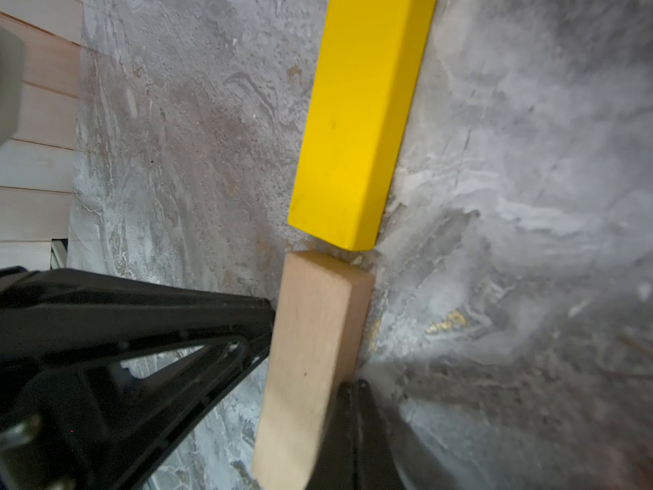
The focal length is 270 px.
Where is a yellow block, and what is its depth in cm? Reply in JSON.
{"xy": [375, 33], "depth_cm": 7.4}
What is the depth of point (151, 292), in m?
0.093
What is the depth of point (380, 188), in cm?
8.3
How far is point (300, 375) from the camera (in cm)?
9.1
